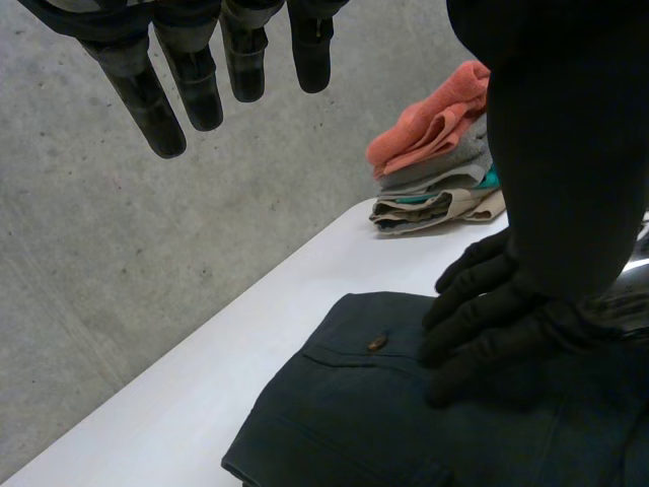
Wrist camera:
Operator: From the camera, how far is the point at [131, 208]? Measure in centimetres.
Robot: That's 64 cm.
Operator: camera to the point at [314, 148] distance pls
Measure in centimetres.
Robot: 92 cm, roughly.
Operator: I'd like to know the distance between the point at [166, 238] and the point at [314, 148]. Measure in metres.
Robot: Around 0.40 m, point to point.
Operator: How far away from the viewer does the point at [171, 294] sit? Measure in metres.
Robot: About 0.68 m.
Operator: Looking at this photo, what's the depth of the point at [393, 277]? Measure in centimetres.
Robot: I'd estimate 53 cm.
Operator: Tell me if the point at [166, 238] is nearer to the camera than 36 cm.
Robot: no
